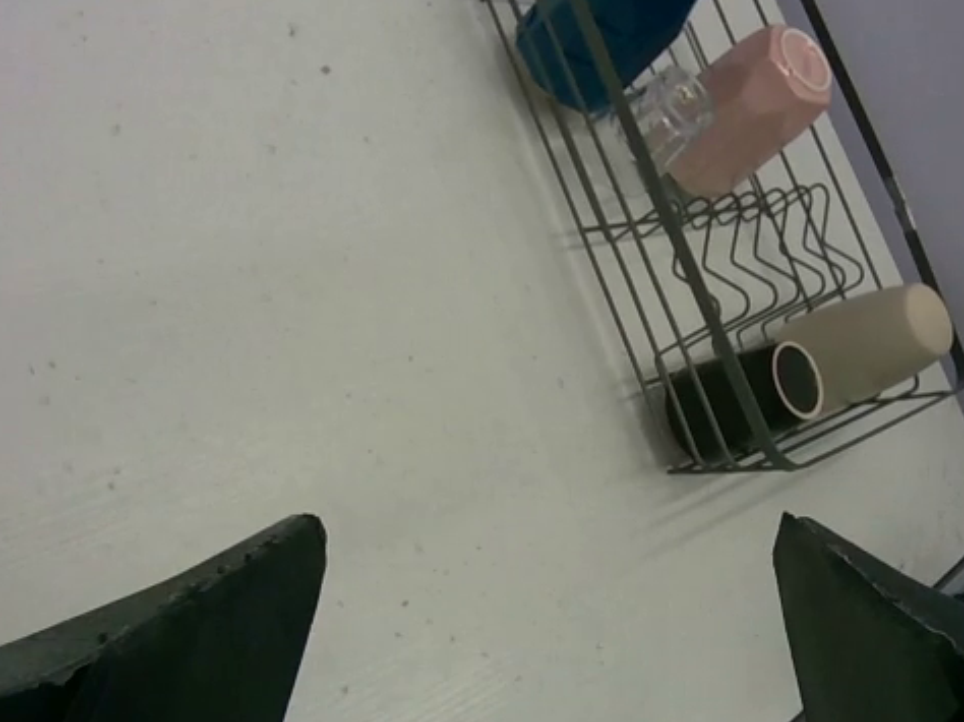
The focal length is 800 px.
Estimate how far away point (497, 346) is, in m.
0.48
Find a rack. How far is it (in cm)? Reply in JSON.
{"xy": [690, 273], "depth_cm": 45.6}
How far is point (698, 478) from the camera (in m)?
0.55
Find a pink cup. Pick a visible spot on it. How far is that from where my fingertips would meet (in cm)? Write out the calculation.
Where the fingertips would meet: pixel (540, 558), depth: about 14.8 cm
Pink cup: pixel (767, 84), depth: about 51.3 cm
Ahead = object depth - fingertip depth = 51.3 - 14.8 = 36.5 cm
Right of the fingertips: about 12.8 cm
Down from the fingertips: about -24.7 cm
Straight-line distance = sqrt(ahead^2 + right^2 + down^2) = sqrt(36.5^2 + 12.8^2 + (-24.7)^2) = 45.9 cm
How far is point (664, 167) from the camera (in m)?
0.56
